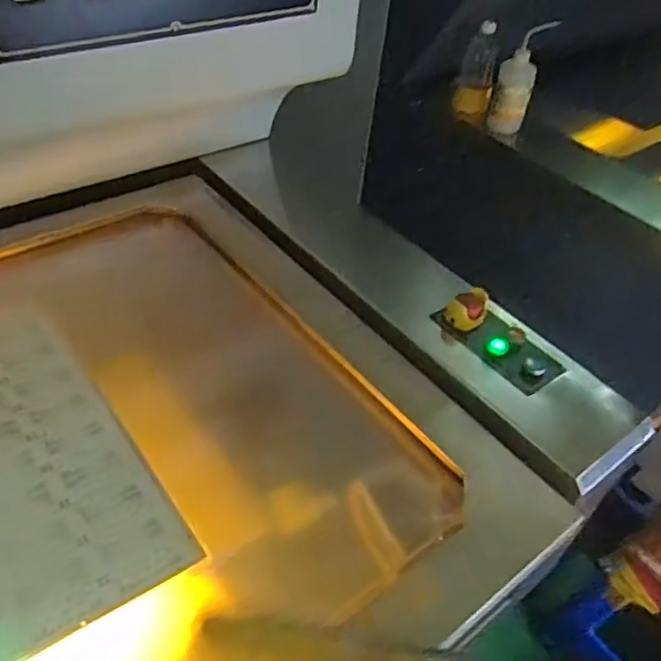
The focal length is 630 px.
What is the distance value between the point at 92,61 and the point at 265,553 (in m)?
0.836

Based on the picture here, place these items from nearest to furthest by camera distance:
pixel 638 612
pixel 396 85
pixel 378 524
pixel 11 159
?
pixel 378 524
pixel 11 159
pixel 638 612
pixel 396 85

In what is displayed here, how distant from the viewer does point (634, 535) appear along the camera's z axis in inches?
53.29

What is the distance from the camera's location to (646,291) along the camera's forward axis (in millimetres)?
1289

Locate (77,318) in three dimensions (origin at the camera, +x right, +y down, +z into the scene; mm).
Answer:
(-418, -20, 1047)

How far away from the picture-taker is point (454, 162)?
158.8 cm

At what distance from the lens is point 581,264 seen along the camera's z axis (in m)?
1.443

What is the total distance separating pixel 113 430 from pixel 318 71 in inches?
27.71

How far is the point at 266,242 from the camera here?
1040 mm

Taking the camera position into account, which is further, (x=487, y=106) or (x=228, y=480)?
(x=487, y=106)

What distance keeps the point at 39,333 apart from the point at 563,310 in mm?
1146

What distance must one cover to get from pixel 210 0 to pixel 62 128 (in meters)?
0.390

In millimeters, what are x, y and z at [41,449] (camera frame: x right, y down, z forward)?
(-337, 139, 740)

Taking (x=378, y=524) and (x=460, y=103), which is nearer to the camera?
(x=378, y=524)

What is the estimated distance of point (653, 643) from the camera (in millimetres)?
1388

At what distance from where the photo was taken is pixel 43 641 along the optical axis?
0.592 meters

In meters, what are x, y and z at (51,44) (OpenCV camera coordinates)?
(-0.310, -0.317, 0.704)

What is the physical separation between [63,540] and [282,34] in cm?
84.9

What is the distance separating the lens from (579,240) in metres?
1.460

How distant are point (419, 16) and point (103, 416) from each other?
3.953 feet

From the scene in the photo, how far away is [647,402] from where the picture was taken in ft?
4.510

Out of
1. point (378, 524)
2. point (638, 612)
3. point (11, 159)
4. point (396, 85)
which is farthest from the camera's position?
point (396, 85)

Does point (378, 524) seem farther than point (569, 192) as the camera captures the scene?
No
